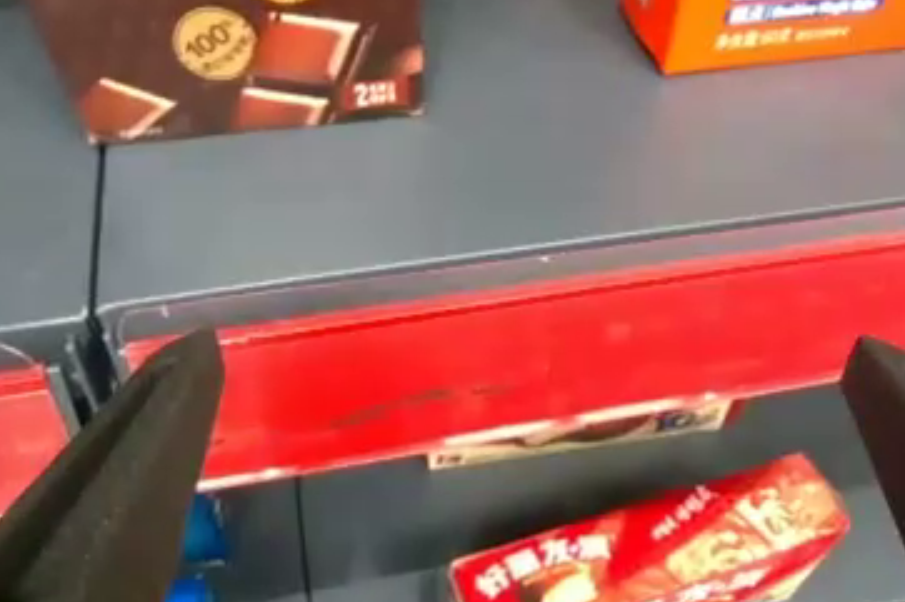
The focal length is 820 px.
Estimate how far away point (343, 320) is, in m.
0.19
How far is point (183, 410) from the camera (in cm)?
10.6
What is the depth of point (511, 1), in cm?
26.1
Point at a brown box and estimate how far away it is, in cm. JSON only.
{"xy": [221, 33], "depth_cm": 19.8}
